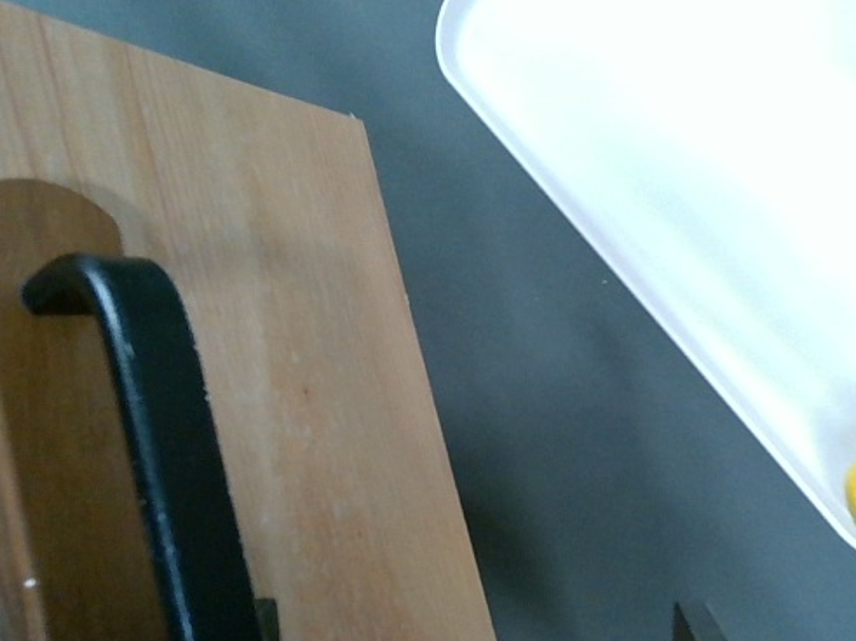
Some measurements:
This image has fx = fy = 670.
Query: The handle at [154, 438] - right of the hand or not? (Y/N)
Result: N.
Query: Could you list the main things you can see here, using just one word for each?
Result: Wood, handle, tray
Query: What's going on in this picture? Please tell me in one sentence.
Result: A wooden piece with a black handle sits on a dark grey surface beside a white tray that has something yellow at its edge.
